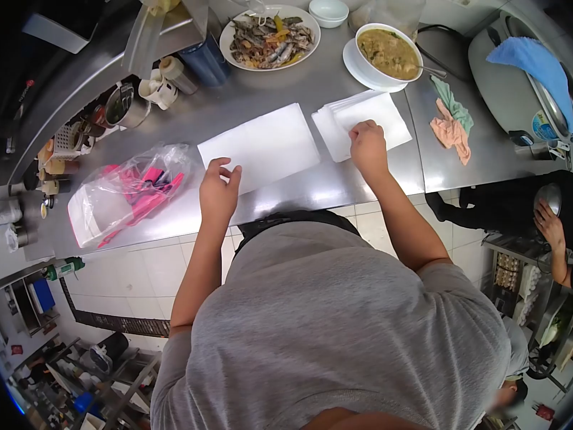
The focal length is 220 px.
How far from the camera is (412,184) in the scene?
0.500 m

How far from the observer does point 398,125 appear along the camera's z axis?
43.2cm

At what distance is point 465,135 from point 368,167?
0.420 m

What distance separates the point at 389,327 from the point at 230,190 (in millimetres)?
314

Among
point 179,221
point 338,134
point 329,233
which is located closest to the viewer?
point 329,233

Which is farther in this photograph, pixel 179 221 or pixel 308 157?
pixel 179 221

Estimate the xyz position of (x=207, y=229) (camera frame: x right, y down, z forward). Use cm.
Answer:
(-13.4, 2.4, 35.6)

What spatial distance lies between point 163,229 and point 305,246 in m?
0.425

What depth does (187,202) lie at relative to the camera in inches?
21.41

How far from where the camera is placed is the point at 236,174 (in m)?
0.392

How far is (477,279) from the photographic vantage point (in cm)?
138.0

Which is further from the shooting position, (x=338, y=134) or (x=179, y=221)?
(x=179, y=221)

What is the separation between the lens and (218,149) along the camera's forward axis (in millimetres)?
482

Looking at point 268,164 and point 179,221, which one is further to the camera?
point 179,221

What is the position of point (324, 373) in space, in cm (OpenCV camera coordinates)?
(2.7, 12.1, 13.4)

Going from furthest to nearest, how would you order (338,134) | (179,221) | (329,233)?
1. (179,221)
2. (338,134)
3. (329,233)

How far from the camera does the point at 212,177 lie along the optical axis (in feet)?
1.193

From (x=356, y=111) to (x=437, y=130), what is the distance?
266 millimetres

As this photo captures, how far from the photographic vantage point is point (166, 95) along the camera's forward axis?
1.378 feet

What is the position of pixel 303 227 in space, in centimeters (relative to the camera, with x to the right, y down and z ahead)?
(2.7, 2.1, 34.9)

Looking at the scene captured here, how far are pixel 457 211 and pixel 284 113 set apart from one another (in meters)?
1.450

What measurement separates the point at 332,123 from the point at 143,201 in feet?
1.581

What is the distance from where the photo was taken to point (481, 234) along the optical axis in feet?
4.328
